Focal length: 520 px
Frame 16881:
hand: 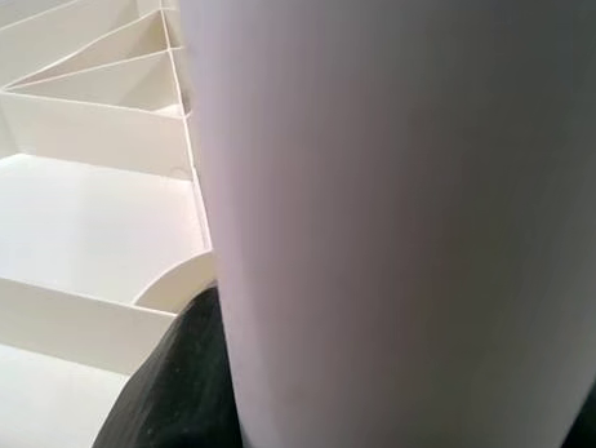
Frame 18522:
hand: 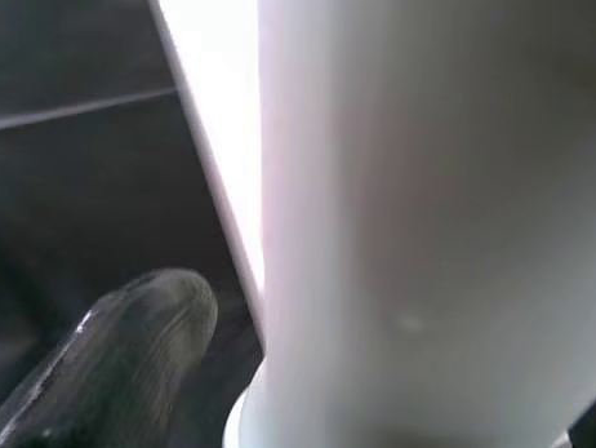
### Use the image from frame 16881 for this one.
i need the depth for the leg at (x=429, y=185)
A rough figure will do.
That's 5 centimetres.

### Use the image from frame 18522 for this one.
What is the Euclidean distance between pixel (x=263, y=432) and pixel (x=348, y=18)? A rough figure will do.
Roughly 6 centimetres.

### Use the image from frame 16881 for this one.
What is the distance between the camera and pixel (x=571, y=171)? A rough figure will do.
I'd estimate 4 centimetres.

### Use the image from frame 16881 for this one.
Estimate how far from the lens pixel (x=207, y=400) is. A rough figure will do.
6 centimetres, roughly.

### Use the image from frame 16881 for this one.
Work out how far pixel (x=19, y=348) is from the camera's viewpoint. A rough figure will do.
About 16 centimetres.

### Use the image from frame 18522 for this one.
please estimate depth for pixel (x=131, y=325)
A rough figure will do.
7 centimetres or so.

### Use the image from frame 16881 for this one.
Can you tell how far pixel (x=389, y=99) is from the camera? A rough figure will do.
I'd estimate 4 centimetres.

